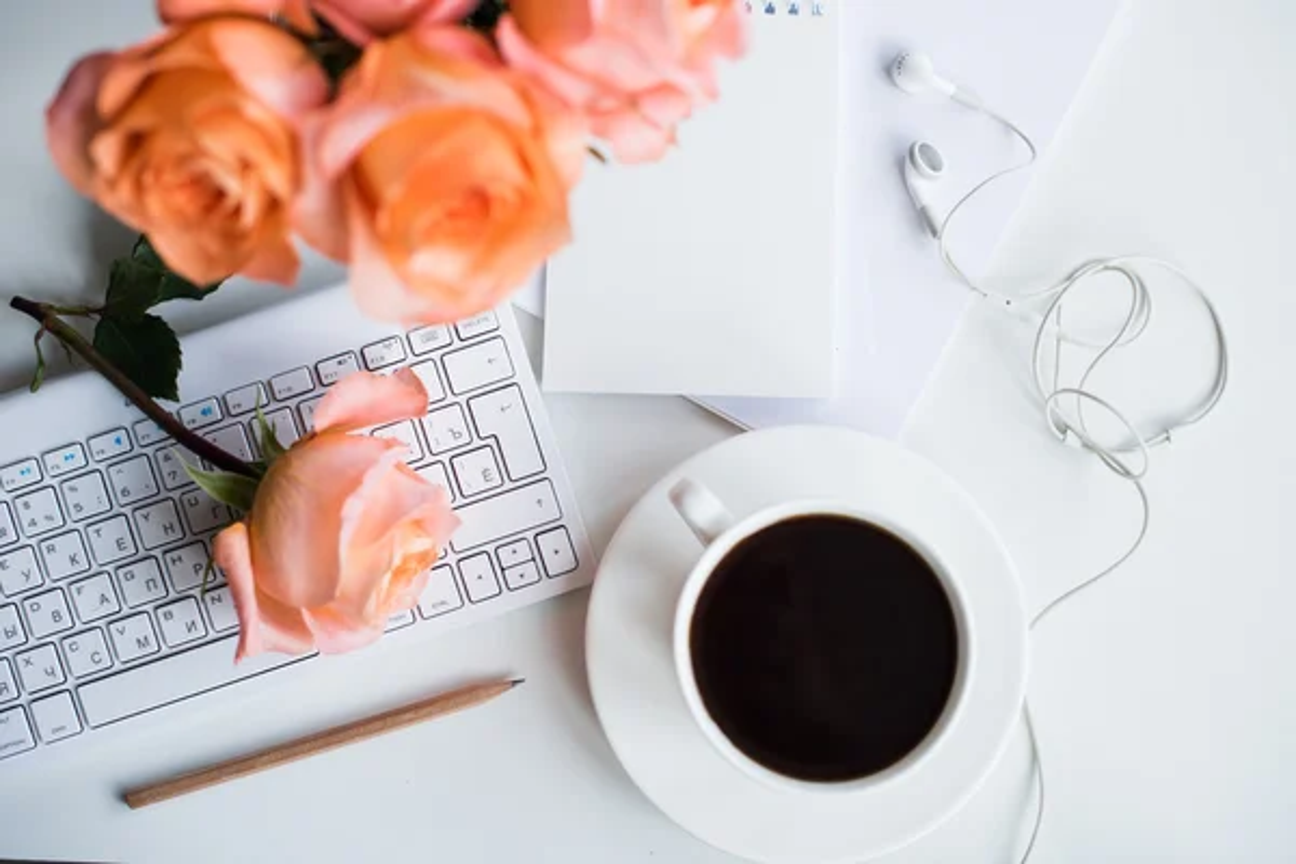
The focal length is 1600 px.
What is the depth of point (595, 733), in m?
0.591
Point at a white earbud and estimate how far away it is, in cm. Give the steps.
Location: (919, 173)
Endpoints: (921, 141), (927, 232)
Apparent size = sqrt((927 - 921)^2 + (232 - 141)^2) = 91 px
Physical size ≈ 3.3 cm
Depth = focal length * physical size / apparent size = 1600 * 3.3 / 91 = 58.0 cm
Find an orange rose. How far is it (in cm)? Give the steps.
Location: (439, 176)
Endpoints: (400, 320), (476, 35)
Apparent size = sqrt((476 - 400)^2 + (320 - 35)^2) = 295 px
Physical size ≈ 6.9 cm
Depth = focal length * physical size / apparent size = 1600 * 6.9 / 295 = 37.4 cm
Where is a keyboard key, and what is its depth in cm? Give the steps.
Location: (169, 681)
Endpoints: (83, 705), (299, 657)
Apparent size = sqrt((299 - 83)^2 + (705 - 657)^2) = 221 px
Physical size ≈ 8.0 cm
Depth = focal length * physical size / apparent size = 1600 * 8.0 / 221 = 57.9 cm
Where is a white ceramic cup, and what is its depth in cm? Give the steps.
Location: (716, 551)
Endpoints: (670, 491), (919, 765)
Apparent size = sqrt((919 - 670)^2 + (765 - 491)^2) = 370 px
Physical size ≈ 12.2 cm
Depth = focal length * physical size / apparent size = 1600 * 12.2 / 370 = 52.8 cm
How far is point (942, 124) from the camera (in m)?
0.591
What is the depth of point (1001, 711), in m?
0.557
